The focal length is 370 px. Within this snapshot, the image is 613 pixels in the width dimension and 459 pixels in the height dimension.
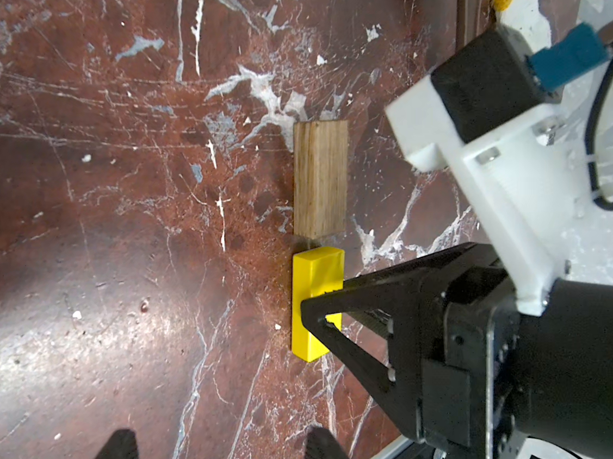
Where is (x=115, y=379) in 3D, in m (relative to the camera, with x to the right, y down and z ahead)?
(-0.084, 0.063, 0.146)

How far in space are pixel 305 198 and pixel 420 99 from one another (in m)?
0.073

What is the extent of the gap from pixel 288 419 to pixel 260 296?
0.091 metres

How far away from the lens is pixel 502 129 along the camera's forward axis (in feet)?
0.479

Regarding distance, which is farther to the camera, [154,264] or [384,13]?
[384,13]

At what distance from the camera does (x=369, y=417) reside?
12.65 inches

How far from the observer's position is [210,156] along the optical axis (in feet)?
0.550

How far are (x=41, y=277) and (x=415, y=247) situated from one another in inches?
11.08

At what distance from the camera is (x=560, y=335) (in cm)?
14.3

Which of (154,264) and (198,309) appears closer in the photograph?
(154,264)

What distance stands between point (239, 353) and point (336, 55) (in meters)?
0.170

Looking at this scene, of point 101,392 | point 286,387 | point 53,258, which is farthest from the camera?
point 286,387

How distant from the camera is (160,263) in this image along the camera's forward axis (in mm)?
155

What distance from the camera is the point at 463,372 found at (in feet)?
0.438

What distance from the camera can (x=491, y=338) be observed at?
0.421 ft

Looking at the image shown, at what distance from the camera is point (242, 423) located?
8.28 inches

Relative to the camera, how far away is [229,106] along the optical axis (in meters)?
0.172

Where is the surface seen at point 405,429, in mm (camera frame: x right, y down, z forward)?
(40, 80, 167)

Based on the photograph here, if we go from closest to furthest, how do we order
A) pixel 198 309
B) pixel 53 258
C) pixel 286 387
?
pixel 53 258 → pixel 198 309 → pixel 286 387

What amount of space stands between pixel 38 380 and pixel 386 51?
0.262 m

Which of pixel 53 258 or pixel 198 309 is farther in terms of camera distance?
pixel 198 309

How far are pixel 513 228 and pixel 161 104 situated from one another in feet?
0.463

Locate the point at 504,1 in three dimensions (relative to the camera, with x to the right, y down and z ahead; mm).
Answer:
(154, -173, 349)
